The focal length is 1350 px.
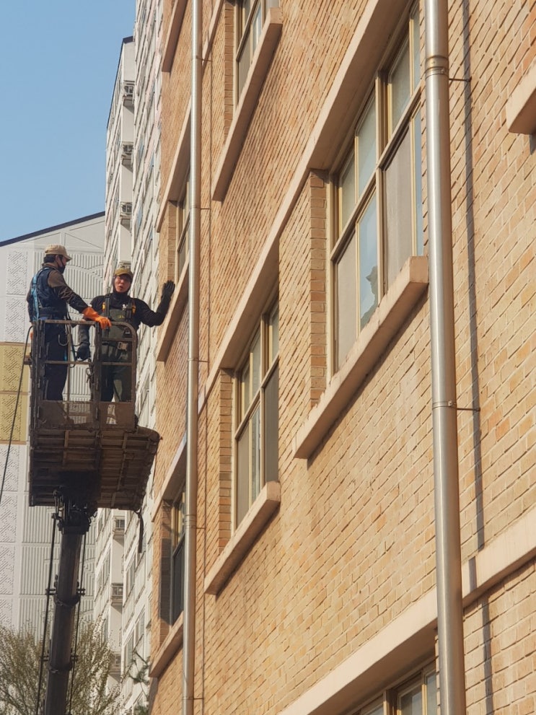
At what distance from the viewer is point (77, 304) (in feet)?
55.8

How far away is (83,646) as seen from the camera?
3406cm

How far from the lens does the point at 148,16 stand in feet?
133

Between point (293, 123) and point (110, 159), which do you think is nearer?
point (293, 123)

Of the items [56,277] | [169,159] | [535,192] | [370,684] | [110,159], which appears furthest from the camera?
[110,159]

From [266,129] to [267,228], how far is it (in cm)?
99

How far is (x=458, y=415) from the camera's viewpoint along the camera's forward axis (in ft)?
22.2

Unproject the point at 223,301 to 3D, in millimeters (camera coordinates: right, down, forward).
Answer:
(-485, -610, 14594)

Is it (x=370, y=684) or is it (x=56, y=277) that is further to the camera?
(x=56, y=277)

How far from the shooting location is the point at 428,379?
7.39 m

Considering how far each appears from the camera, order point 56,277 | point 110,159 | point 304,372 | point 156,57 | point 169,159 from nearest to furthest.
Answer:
1. point 304,372
2. point 56,277
3. point 169,159
4. point 156,57
5. point 110,159

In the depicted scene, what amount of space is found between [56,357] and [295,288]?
708 cm

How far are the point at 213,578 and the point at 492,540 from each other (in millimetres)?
7653

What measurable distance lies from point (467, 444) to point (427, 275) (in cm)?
117

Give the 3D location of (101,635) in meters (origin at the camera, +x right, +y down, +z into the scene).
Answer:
(-4.63, 7.73, 37.41)

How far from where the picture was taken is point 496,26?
6664 mm

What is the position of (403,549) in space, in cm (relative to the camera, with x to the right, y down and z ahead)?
(76, 108, 756)

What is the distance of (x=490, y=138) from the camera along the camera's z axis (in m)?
6.67

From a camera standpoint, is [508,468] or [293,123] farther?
[293,123]

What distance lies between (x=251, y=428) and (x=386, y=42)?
5393 mm

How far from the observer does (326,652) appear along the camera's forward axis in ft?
30.0

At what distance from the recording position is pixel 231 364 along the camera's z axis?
47.1 ft

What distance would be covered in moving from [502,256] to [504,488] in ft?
3.60
